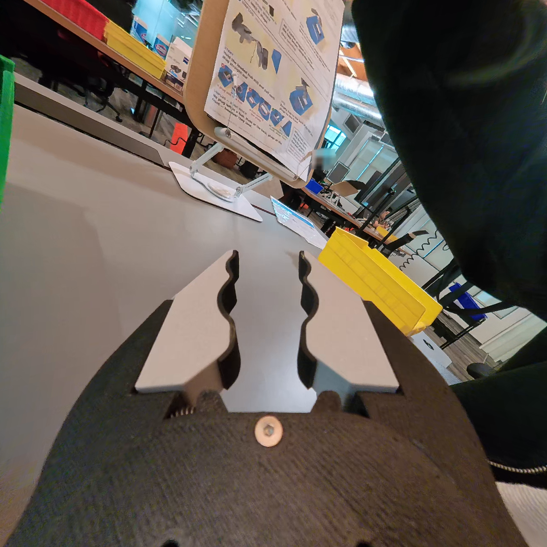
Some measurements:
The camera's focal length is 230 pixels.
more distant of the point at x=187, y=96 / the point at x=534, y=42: the point at x=187, y=96
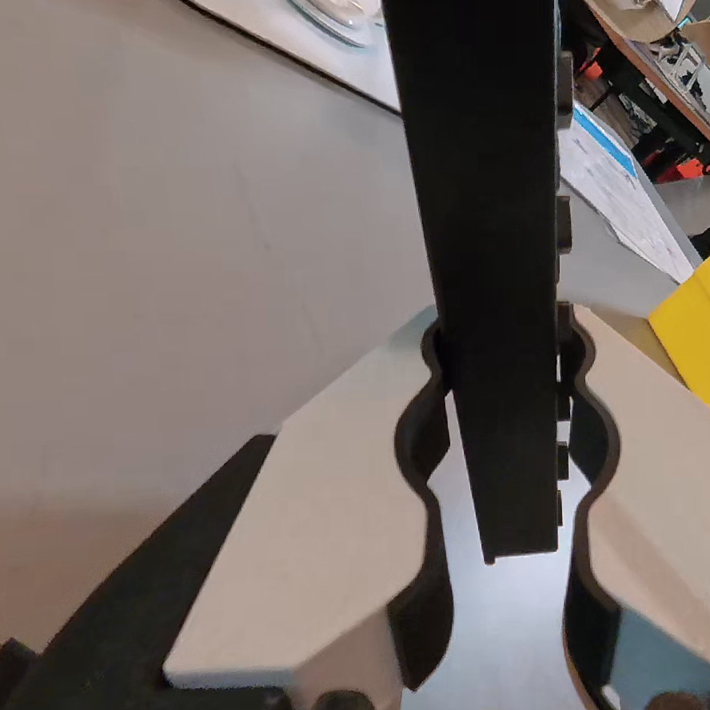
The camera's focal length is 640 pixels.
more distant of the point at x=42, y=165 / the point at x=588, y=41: the point at x=588, y=41
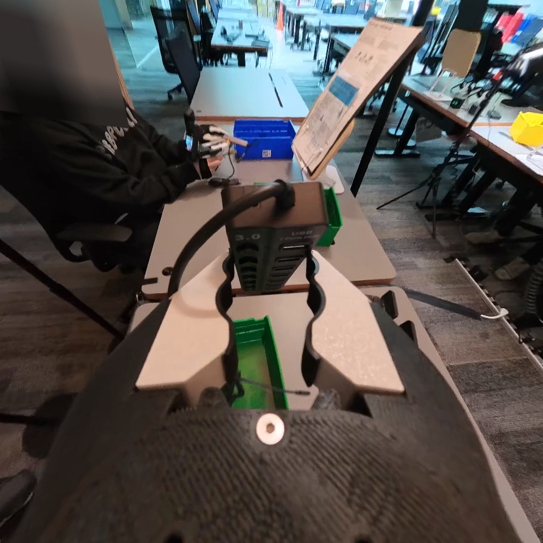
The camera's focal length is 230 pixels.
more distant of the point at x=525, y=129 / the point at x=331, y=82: the point at x=525, y=129
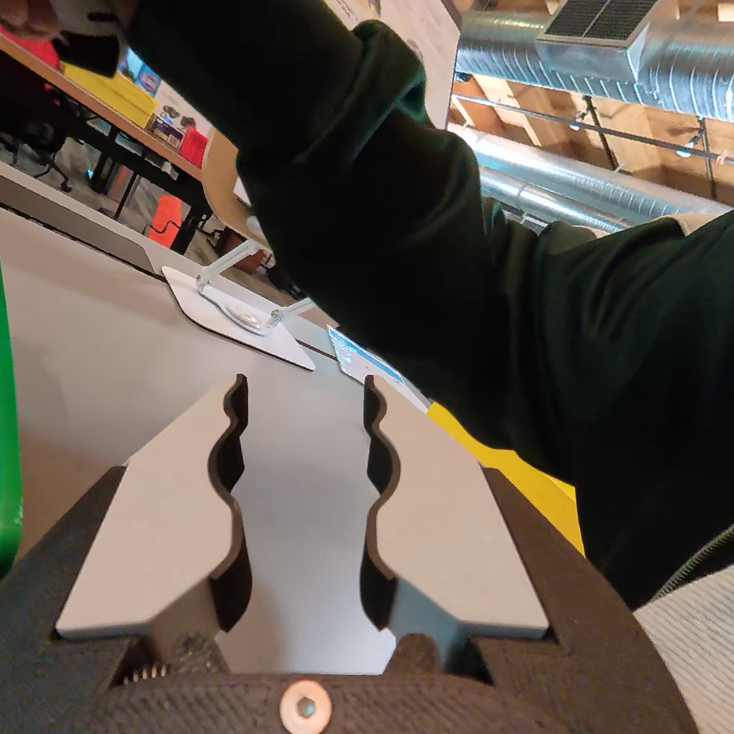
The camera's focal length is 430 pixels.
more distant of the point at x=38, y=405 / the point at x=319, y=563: the point at x=319, y=563
